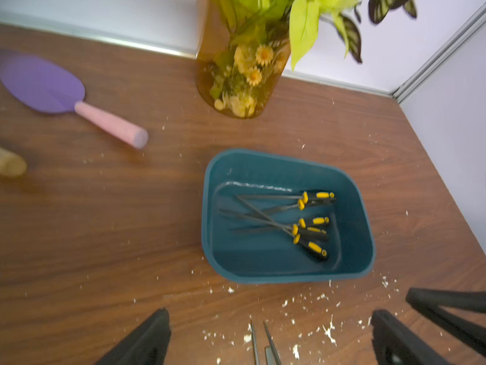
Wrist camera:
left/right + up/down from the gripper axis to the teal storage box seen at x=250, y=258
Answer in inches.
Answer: You'd move 1.0 in to the left and 4.7 in down.
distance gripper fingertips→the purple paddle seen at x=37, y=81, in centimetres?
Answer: Close to 41.7 cm.
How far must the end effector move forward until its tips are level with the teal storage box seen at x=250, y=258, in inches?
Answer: Around 6.5 in forward.
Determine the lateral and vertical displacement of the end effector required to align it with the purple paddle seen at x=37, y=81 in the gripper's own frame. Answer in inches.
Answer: Aligning the claw with the purple paddle seen at x=37, y=81 in the gripper's own frame takes 12.4 in to the left and 3.6 in up.
